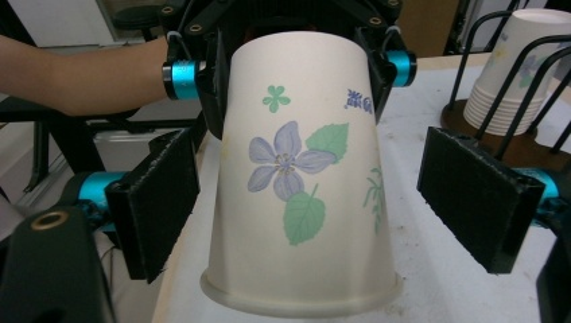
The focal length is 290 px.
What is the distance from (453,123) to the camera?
0.37 m

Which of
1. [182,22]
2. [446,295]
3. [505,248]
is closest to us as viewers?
[505,248]

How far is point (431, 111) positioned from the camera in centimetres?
41.1

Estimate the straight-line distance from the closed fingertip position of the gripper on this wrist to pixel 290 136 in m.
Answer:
0.04

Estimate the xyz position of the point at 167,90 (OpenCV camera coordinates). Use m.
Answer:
(-0.042, -0.025, 0.104)

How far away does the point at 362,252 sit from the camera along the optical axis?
0.08 meters

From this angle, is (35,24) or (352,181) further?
(35,24)

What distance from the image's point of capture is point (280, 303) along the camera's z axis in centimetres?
8.0

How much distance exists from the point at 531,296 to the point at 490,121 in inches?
7.79

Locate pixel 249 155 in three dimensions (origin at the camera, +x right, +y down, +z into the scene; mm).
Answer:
(-10, -2, 84)

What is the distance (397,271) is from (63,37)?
303.8 centimetres

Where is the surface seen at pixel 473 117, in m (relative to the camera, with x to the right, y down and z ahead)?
(0.231, -0.054, 0.358)

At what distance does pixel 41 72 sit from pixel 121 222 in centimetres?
37.4

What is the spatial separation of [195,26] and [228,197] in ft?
0.24

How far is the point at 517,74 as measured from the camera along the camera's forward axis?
0.30 m

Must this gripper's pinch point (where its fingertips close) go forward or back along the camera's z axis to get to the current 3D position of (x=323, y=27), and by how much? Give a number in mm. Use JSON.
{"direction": "forward", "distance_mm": 41}

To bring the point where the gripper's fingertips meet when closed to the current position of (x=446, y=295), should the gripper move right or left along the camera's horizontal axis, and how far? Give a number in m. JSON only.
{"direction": "right", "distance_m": 0.117}

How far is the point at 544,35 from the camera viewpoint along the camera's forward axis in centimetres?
27.9

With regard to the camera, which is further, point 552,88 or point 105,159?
point 105,159

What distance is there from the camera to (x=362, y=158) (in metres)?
0.08

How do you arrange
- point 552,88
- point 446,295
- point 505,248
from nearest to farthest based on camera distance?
point 505,248 < point 446,295 < point 552,88

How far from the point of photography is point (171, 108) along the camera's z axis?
1.64 meters

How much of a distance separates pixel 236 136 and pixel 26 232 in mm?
54

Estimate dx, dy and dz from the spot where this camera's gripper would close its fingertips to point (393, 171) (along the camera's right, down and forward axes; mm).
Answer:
(113, 5, 216)

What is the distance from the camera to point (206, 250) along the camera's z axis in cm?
27.1

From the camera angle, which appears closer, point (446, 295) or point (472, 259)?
point (446, 295)

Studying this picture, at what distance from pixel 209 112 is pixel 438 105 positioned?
40.9 centimetres
